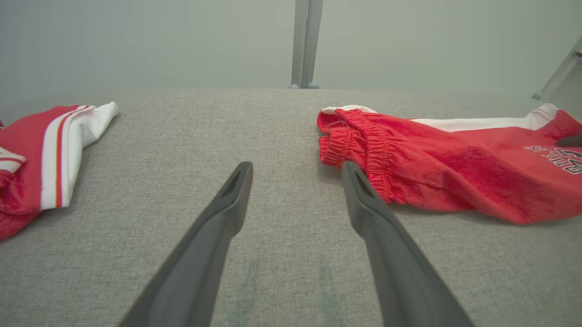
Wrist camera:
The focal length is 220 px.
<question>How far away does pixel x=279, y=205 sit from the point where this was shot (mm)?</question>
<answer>About 187 millimeters.</answer>
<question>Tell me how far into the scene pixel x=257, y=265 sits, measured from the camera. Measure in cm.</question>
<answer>About 15.2 centimeters.</answer>
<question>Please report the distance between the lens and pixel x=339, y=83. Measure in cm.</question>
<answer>About 72.8 centimeters.</answer>
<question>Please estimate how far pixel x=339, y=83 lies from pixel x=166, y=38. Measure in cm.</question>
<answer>About 51.4 centimeters.</answer>
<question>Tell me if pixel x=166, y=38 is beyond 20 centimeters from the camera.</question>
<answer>Yes.</answer>
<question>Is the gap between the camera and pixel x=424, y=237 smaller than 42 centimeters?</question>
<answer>Yes.</answer>
